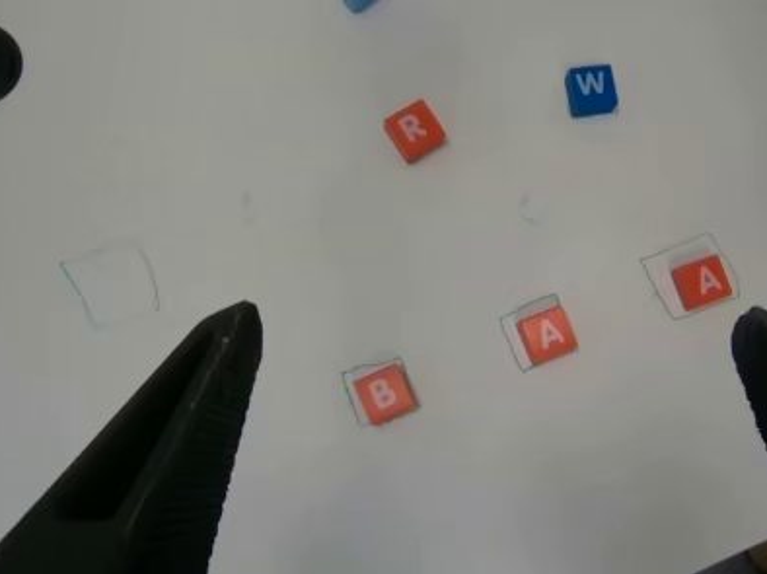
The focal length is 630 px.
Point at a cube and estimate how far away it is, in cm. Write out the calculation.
Location: (547, 337)
Edge pixels: (524, 345), (569, 326)
Size in pixels = √((569 − 524)² + (345 − 326)²) = 49 px
True size ≈ 3.2 cm
Distance from the camera = focal length × true size / size in pixels = 630 × 3.2 / 49 = 41.1 cm
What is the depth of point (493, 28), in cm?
44.3
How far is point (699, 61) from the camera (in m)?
0.457
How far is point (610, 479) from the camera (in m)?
0.413
